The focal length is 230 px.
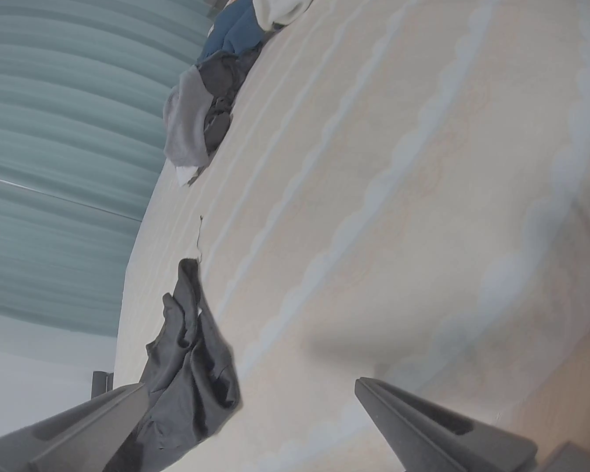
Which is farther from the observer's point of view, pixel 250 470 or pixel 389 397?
pixel 250 470

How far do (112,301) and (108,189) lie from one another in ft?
3.881

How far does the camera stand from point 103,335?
1844 millimetres

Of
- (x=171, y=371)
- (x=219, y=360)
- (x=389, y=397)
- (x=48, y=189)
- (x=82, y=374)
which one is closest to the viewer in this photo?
(x=389, y=397)

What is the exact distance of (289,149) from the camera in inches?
8.36

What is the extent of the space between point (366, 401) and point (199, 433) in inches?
6.88

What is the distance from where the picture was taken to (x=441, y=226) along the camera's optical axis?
99mm

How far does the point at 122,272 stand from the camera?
165.6 centimetres

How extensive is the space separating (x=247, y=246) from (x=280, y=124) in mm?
140

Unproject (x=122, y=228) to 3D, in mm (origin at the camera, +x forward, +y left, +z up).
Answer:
(1488, 1347, 104)

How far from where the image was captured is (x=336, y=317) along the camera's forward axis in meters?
0.121

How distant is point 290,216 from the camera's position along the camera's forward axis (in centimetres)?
18.1

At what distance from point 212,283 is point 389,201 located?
0.205 meters

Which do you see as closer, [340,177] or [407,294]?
[407,294]

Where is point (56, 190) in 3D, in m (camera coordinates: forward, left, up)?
(1.085, 1.673, 0.413)

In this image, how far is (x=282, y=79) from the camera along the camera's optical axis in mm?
280

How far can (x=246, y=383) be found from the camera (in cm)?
15.0

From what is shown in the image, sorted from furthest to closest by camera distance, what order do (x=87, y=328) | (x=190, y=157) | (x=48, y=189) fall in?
(x=87, y=328)
(x=48, y=189)
(x=190, y=157)

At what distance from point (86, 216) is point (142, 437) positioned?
5.766ft

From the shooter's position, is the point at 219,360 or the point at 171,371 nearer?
the point at 219,360

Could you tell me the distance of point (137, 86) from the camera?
1110 mm

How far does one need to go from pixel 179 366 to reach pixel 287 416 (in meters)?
0.173

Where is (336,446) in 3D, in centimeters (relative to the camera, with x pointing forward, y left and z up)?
(9.2, -2.8, -10.9)
